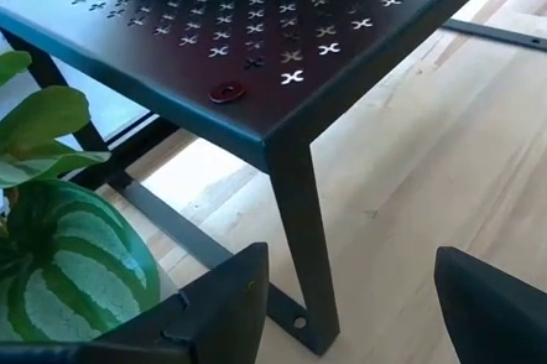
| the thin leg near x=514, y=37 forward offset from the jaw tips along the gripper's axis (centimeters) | 28 |
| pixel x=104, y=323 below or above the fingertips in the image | below |
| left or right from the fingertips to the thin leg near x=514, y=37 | right |
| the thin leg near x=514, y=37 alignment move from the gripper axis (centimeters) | 16 to the right, 7 up |
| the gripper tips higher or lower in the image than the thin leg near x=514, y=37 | lower |
